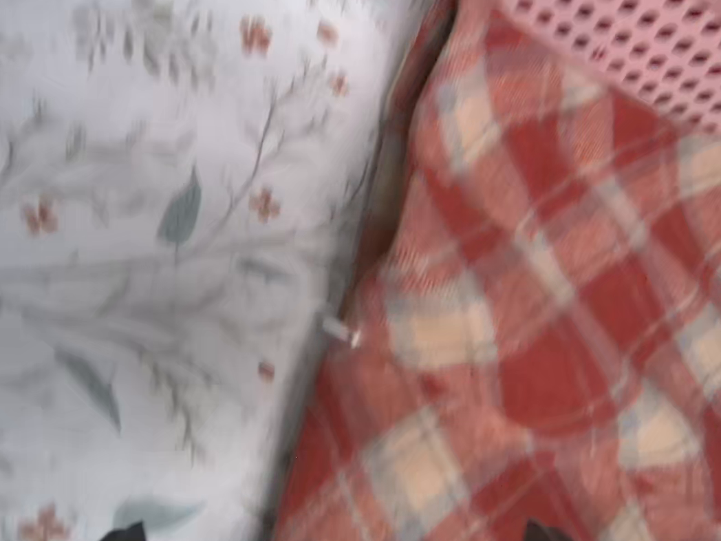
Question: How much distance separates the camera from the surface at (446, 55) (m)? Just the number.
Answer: 0.233

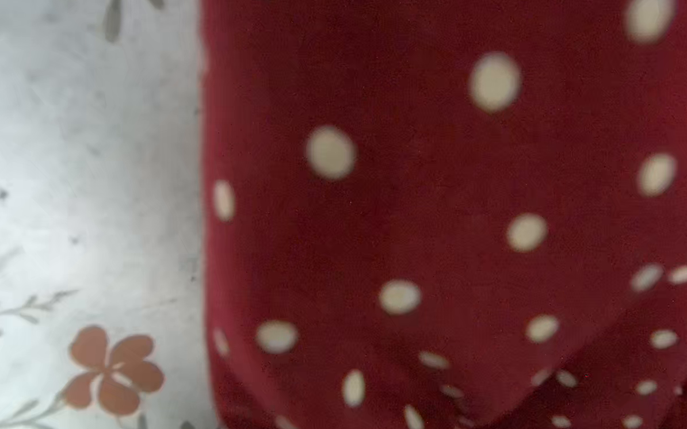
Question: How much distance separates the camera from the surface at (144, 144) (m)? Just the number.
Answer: 0.078

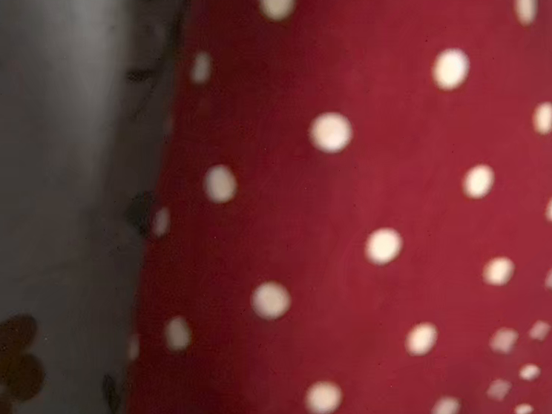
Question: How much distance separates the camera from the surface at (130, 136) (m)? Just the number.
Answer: 0.088

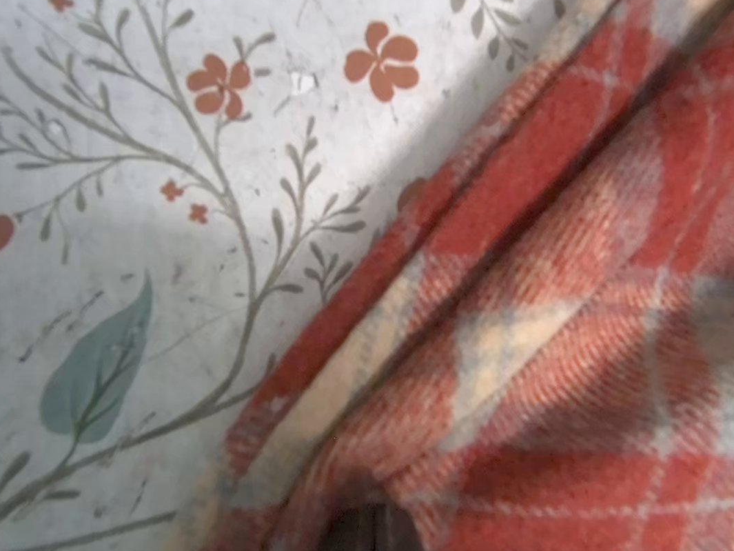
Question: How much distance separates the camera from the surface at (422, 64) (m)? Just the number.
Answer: 0.105

